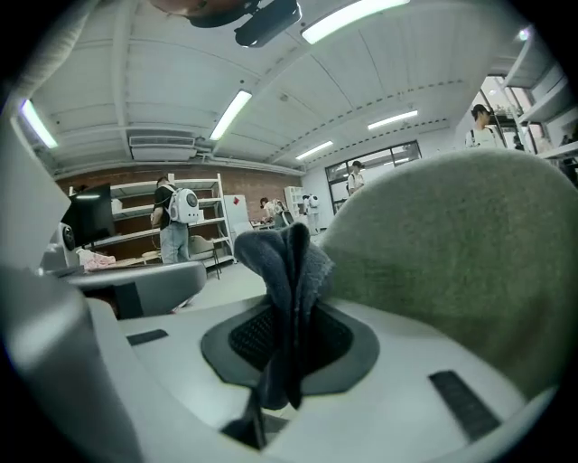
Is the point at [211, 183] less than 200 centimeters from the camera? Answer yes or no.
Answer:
No
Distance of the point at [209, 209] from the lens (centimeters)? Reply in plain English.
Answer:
In camera coordinates, the point at [209, 209] has a depth of 301.0 centimeters.
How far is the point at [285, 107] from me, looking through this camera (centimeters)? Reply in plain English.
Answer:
Looking through the camera, the point at [285, 107] is about 209.6 centimeters away.
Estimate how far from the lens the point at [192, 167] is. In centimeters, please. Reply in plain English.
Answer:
In camera coordinates, the point at [192, 167] has a depth of 276.0 centimeters.
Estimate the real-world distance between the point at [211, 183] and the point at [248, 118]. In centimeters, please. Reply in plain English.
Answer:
Measured point to point, the point at [211, 183] and the point at [248, 118] are 154.7 centimeters apart.
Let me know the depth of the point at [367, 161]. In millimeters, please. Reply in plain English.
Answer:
In camera coordinates, the point at [367, 161] has a depth of 4012 millimeters.
